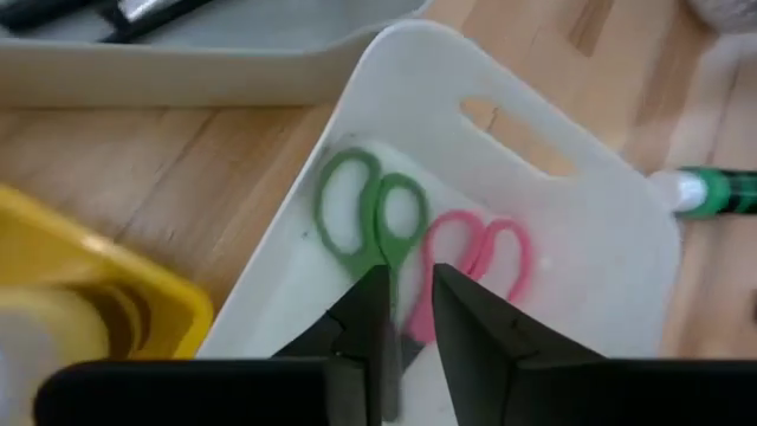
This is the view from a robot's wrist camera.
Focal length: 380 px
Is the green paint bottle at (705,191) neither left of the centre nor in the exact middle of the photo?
yes
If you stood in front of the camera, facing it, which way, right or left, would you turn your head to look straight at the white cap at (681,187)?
left
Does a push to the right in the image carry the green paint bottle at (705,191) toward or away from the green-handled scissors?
away from
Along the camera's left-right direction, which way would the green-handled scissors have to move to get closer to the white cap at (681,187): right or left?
right
